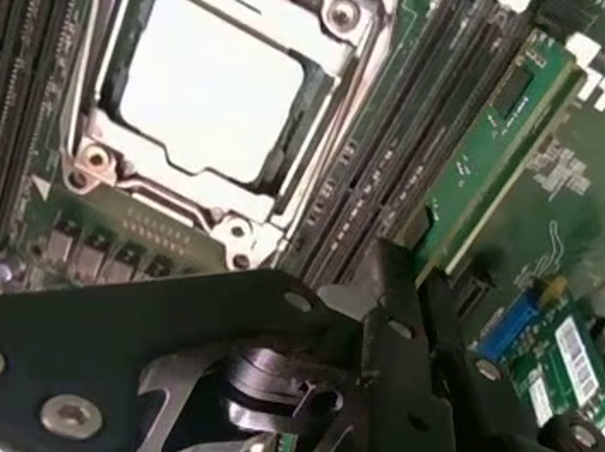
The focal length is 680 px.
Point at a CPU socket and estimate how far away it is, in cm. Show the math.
Position in the image: (228, 64)
Opposite edges: (79, 52), (351, 123)
Size in the image = √((351 - 79)² + (123 - 52)²) = 281 px
True size ≈ 7.7 cm
Distance = focal length · true size / size in the image = 680 · 7.7 / 281 = 18.6 cm
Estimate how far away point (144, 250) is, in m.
0.221
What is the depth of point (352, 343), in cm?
12.7
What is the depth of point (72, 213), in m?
0.216
